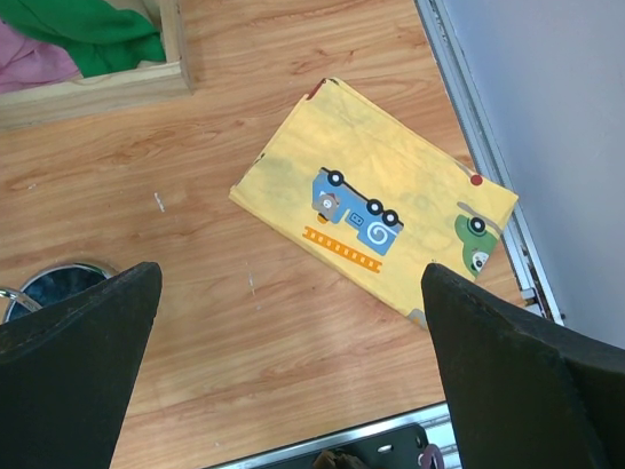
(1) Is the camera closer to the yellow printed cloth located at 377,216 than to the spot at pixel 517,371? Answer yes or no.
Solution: no
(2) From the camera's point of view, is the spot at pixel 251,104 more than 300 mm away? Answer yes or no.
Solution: yes
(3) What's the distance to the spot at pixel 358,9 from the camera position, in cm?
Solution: 57.6 cm
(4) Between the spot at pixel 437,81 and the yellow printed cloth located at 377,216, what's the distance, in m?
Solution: 0.200 m
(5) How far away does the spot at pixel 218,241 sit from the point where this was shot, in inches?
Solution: 20.2 in
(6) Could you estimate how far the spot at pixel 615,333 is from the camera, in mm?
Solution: 460 mm
